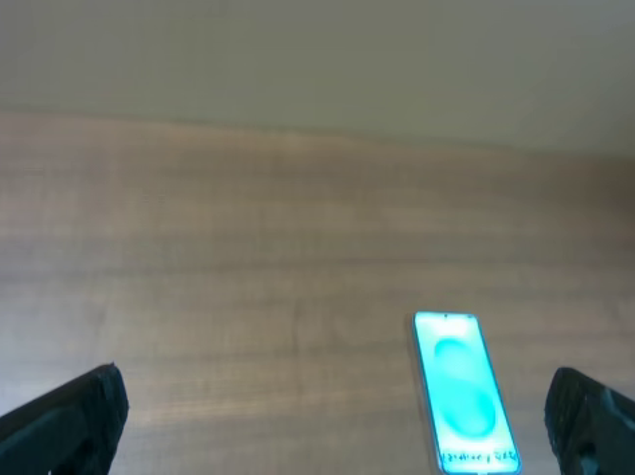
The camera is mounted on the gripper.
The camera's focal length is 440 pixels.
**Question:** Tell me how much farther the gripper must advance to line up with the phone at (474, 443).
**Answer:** approx. 6.8 inches

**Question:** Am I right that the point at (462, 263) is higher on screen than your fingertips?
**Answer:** yes

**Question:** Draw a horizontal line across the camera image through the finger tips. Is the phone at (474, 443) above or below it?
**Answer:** below

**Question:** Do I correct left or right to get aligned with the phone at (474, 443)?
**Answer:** right

